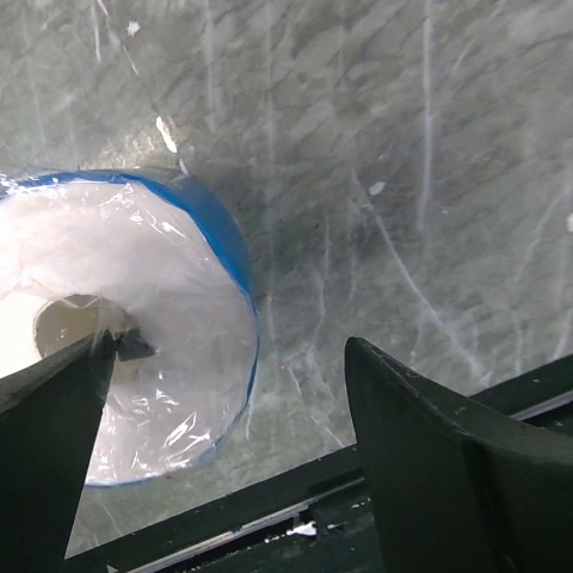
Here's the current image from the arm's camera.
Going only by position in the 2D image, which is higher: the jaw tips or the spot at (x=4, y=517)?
The jaw tips.
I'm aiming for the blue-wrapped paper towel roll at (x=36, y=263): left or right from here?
Left.
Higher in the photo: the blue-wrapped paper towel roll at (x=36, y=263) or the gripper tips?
The blue-wrapped paper towel roll at (x=36, y=263).
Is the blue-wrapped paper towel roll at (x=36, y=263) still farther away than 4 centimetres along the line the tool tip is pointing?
No.
